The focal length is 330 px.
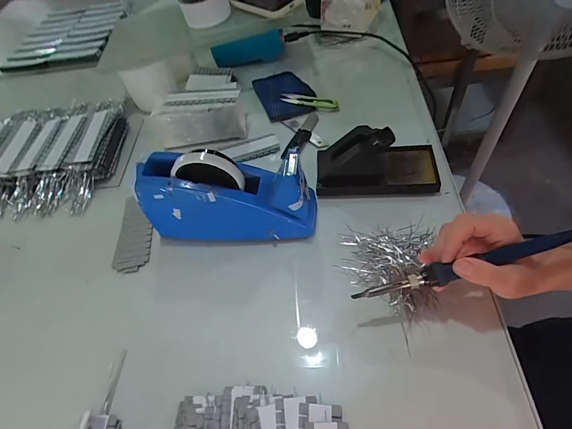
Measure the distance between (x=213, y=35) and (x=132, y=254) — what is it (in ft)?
1.391

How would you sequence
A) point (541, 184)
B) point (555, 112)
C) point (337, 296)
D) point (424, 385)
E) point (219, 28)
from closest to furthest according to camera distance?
point (424, 385)
point (337, 296)
point (219, 28)
point (555, 112)
point (541, 184)

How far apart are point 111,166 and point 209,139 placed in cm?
17.2

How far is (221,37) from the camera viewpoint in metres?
0.616

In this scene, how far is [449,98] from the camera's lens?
1.295 m

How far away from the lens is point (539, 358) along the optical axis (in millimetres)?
456

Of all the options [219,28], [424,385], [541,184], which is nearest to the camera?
[424,385]

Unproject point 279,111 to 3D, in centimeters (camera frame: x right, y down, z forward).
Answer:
(-1.0, -17.4, 55.8)

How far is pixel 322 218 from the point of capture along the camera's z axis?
0.431 m

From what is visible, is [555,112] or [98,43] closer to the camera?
[98,43]

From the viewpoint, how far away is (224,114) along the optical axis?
518mm

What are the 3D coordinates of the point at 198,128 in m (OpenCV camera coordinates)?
(-0.140, -0.136, 0.527)

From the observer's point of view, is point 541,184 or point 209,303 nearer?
point 209,303

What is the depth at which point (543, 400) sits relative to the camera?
431mm

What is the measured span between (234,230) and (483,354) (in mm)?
298

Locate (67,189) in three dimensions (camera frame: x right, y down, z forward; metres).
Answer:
(-0.339, -0.040, 0.514)

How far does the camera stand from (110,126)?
0.563m

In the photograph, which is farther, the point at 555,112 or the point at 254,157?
the point at 555,112

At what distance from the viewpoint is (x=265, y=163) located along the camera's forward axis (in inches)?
20.36

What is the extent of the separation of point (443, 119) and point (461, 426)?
1342 millimetres

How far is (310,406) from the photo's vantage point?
308mm

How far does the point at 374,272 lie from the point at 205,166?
22.5 cm

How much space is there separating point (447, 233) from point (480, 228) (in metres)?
0.029
